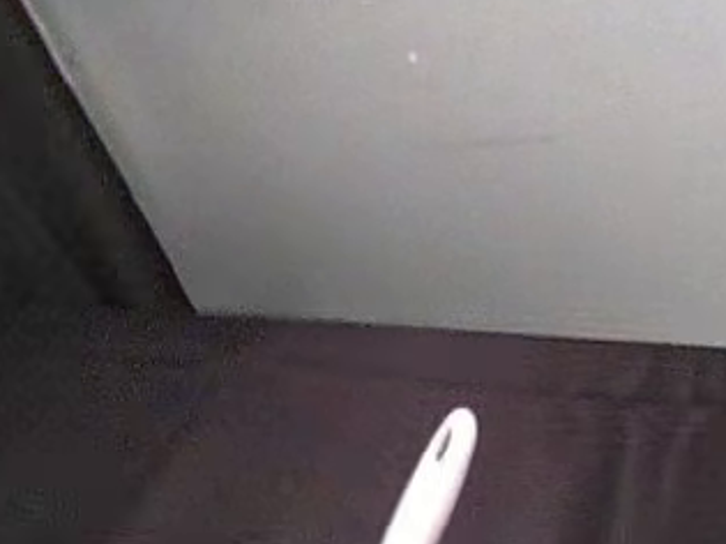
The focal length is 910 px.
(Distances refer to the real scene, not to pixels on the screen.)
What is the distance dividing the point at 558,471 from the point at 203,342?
0.874 feet

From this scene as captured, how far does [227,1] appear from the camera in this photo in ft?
2.728

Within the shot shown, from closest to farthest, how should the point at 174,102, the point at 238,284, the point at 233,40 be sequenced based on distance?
1. the point at 233,40
2. the point at 174,102
3. the point at 238,284

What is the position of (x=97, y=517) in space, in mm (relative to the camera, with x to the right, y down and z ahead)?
(-146, 136, 502)

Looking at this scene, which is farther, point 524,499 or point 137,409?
point 137,409

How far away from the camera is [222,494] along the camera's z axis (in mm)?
484

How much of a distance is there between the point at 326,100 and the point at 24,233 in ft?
1.322

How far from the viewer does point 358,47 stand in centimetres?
80.1

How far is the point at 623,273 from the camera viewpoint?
0.833 m

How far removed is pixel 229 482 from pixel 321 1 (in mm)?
459

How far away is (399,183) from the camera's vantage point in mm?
882

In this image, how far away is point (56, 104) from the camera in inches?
37.68

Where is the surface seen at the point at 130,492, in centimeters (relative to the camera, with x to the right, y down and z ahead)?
(-13.0, 12.3, 51.0)

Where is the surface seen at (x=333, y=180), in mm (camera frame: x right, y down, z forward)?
(-30, -92, 918)

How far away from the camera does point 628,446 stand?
41.9 centimetres

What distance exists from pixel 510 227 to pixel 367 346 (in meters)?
0.359

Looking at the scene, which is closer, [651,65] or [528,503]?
[528,503]

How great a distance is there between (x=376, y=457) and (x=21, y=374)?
0.304 metres

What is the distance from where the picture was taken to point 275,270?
1.043 m

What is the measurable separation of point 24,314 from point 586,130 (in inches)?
18.79

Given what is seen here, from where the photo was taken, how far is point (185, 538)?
46.9 cm

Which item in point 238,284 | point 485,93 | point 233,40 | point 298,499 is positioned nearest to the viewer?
point 298,499

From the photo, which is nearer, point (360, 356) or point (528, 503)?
point (528, 503)
